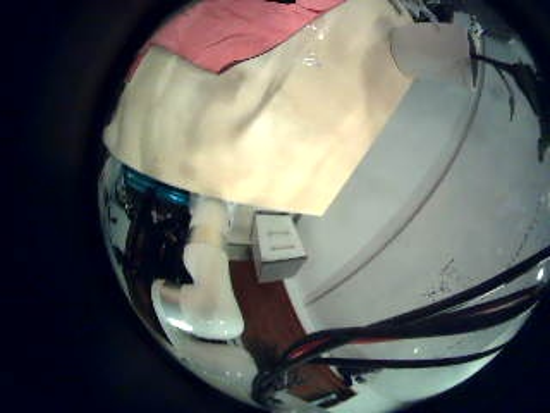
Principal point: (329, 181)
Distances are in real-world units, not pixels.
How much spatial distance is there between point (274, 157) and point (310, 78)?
0.588 ft

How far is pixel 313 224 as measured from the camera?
117.8 cm

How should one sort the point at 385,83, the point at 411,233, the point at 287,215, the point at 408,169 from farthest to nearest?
1. the point at 287,215
2. the point at 408,169
3. the point at 411,233
4. the point at 385,83

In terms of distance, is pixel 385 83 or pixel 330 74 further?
pixel 385 83

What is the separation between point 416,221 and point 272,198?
27.47 inches

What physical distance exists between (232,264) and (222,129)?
1545 millimetres

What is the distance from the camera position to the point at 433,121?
1.992 ft

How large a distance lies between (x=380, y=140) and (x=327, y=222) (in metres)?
0.78

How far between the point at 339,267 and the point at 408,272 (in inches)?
19.99

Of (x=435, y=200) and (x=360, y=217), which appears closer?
(x=435, y=200)

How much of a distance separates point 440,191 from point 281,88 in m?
0.78

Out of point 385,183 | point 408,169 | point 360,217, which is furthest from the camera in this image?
point 360,217

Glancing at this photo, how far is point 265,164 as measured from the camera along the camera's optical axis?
26.3 centimetres

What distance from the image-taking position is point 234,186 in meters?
0.25

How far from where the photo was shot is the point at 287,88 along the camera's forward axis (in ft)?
0.66

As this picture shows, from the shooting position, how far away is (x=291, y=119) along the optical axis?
23.8 cm

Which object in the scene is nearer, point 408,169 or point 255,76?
point 255,76

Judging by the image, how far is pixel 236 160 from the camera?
227 millimetres

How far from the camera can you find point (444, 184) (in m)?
0.53

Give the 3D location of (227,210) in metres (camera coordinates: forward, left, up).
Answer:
(0.270, 0.260, -0.074)

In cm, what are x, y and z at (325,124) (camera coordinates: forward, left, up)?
(27.9, 1.0, 13.0)

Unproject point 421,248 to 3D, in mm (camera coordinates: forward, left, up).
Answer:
(538, -485, -351)

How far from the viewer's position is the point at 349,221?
91.2 centimetres
